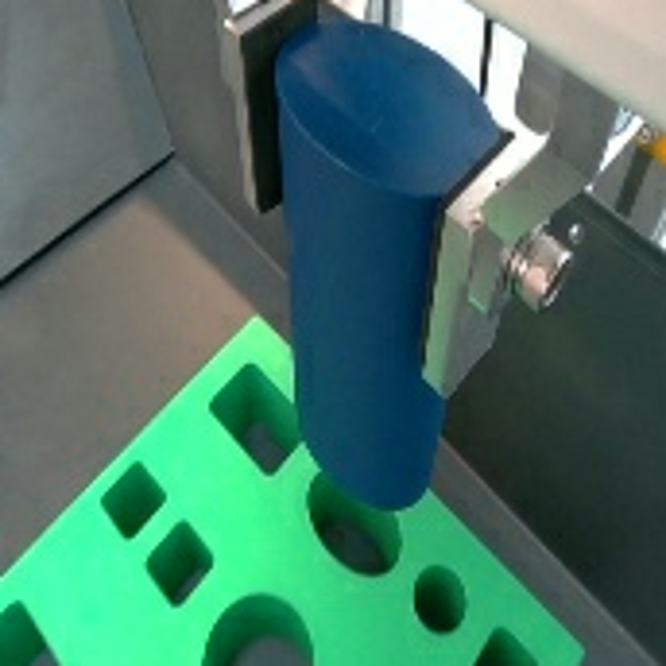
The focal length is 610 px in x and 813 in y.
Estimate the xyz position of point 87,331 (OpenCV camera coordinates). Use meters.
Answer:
(-0.177, -0.001, 0.434)

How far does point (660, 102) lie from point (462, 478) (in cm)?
32.8

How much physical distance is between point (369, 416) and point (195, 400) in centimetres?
20.3

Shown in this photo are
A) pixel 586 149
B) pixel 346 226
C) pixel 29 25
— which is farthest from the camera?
pixel 29 25

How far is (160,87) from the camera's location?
0.505 meters

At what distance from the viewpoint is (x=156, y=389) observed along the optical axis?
16.16 inches

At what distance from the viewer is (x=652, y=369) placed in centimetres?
28.9

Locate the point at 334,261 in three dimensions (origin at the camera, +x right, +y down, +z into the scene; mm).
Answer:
(0, -12, 139)

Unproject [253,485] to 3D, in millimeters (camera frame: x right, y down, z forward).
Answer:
(-43, 62, 322)

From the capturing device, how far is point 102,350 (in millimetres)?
426

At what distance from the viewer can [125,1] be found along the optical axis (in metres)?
0.504

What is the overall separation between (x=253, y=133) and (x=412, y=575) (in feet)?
0.672

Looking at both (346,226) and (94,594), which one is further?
(94,594)

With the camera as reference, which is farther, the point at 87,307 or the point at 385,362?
the point at 87,307

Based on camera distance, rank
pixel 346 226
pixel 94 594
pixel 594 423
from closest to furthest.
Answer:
1. pixel 346 226
2. pixel 94 594
3. pixel 594 423

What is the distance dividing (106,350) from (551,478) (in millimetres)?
302

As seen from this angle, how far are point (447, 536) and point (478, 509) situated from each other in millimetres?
68

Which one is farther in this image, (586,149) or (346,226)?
(346,226)

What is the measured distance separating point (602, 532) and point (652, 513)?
3.1 cm

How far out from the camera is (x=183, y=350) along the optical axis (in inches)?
16.76

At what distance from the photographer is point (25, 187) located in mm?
461

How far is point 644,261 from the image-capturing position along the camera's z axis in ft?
0.917

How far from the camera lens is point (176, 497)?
1.045 feet
